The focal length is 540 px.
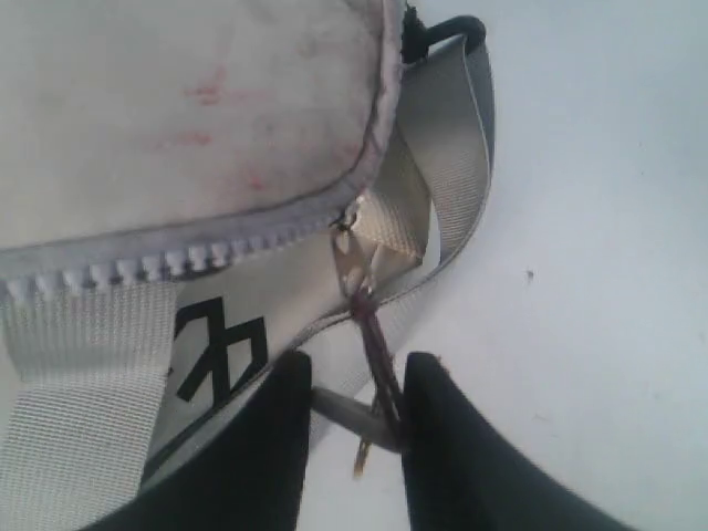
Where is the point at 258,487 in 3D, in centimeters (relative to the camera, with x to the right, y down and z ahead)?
(-1.2, 3.1, 6.9)

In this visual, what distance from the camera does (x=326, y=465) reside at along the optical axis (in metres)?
0.223

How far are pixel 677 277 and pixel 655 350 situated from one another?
4.2 centimetres

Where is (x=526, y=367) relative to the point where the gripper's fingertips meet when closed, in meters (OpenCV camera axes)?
(0.079, 0.027, 0.135)

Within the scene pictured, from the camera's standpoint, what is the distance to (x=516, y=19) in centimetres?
29.2

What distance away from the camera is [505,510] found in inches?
2.54

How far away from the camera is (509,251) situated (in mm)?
265

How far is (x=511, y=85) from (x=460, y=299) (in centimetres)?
11.7

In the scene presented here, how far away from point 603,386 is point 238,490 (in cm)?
24.4

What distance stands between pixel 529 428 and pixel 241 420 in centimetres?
19.9

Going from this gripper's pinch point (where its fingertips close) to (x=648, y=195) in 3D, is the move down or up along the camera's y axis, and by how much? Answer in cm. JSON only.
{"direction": "up", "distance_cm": 5.7}

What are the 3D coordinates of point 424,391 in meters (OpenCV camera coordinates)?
(0.013, 0.027, 0.098)

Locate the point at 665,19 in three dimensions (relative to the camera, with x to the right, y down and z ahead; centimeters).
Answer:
(18.4, -13.0, 32.3)

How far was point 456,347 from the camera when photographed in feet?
0.808

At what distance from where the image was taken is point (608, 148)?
0.294 meters

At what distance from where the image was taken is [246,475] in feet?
0.232

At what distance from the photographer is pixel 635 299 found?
0.282m

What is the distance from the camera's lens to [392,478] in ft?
0.759

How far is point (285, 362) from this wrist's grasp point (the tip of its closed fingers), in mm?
21

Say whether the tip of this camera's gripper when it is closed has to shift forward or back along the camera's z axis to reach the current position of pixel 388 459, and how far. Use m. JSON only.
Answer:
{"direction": "forward", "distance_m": 0.113}
